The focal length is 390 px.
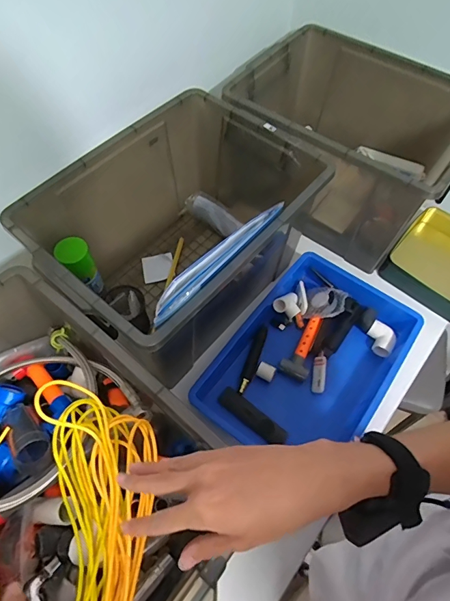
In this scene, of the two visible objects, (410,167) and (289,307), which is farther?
(410,167)

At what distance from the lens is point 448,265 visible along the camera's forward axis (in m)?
1.04

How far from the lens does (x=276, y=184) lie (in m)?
0.87

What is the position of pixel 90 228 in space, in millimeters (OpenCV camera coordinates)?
(-274, -147, 780)

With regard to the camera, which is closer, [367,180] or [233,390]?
[233,390]

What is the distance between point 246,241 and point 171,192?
0.40 metres

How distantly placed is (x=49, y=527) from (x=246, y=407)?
0.39 meters

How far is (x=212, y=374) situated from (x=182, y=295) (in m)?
0.28

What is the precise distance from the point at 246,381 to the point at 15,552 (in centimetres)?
46.1

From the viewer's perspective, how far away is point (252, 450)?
32.1cm

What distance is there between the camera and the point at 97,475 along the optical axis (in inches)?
16.90

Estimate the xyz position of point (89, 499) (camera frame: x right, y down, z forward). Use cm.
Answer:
(-15.2, 22.3, 42.9)

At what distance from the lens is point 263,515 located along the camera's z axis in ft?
0.94

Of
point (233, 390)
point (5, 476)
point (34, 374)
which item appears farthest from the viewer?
point (233, 390)

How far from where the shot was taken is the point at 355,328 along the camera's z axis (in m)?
0.86

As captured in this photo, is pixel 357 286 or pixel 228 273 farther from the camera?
pixel 357 286

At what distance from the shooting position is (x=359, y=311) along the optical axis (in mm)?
871

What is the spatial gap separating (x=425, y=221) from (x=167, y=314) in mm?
798

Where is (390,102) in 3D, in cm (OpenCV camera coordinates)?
(40.8, -48.9, 96.2)

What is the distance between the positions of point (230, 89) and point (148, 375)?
630 millimetres

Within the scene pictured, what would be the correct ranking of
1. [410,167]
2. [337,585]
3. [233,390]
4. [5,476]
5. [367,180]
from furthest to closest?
[410,167]
[367,180]
[233,390]
[5,476]
[337,585]

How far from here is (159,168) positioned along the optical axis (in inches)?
33.49

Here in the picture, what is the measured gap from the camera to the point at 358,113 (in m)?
1.05
